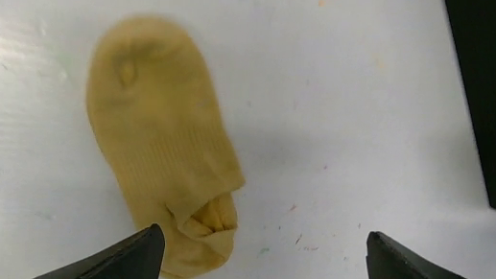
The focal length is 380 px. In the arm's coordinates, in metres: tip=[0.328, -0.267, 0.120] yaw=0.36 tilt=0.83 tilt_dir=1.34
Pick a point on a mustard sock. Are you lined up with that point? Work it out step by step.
Mustard sock: pixel (155, 119)
Going straight down, the gripper lands at: (190, 193)
Offset right in the image: about -0.019 m
Offset up in the image: about 0.044 m
Image right, in the arm's axes = (cos(yaw), sin(yaw)) = (cos(0.36), sin(0.36)) = (0.936, 0.352)
Image up, in the arm's axes = (-sin(yaw), cos(yaw)) = (-0.352, 0.936)
Move = offset right * image right + offset up * image up = -0.019 * (0.936, 0.352) + 0.044 * (-0.352, 0.936) = (-0.033, 0.034) m
Target = tip + move = (0.328, -0.267) + (-0.033, 0.034) = (0.295, -0.233) m
Length of the move = sqrt((-0.033)^2 + 0.034^2) = 0.047 m
Lined up (within 0.02 m)? 0.047 >= 0.02, so no
